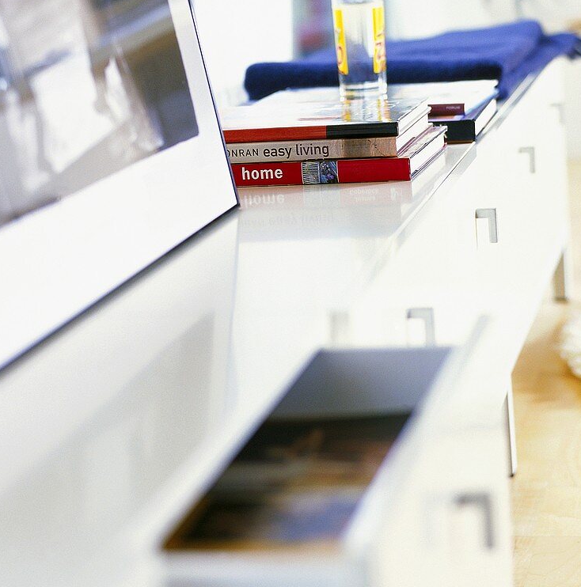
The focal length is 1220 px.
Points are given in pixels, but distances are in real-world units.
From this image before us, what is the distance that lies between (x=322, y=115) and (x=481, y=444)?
25.3 inches

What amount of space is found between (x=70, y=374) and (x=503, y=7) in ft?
10.2

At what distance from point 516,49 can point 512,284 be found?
1.66 feet

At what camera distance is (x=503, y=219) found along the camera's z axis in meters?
1.51

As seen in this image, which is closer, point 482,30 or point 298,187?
point 298,187

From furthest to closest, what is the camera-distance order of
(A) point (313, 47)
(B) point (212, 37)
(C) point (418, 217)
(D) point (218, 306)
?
1. (A) point (313, 47)
2. (B) point (212, 37)
3. (C) point (418, 217)
4. (D) point (218, 306)

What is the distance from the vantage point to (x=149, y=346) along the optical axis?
2.57 ft

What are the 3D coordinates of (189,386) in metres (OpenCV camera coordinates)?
(-0.06, 0.05, 0.71)

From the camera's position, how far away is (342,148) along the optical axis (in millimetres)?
1278

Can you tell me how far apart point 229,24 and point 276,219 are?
1015mm

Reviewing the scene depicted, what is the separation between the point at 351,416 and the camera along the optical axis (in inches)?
31.5

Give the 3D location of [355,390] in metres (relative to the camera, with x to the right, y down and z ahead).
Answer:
(0.04, 0.06, 0.81)

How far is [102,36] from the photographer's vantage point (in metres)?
1.00

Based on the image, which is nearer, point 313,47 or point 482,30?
point 482,30

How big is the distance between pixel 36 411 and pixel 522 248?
3.59 ft

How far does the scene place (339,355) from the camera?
810mm

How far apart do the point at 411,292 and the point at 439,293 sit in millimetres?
98

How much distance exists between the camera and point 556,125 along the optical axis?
7.18 ft

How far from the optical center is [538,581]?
136cm

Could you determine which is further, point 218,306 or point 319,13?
point 319,13

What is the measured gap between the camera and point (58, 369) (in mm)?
753

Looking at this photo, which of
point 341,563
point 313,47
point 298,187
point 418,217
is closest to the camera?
point 341,563

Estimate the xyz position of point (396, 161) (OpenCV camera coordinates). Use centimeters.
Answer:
(11, -14, 126)
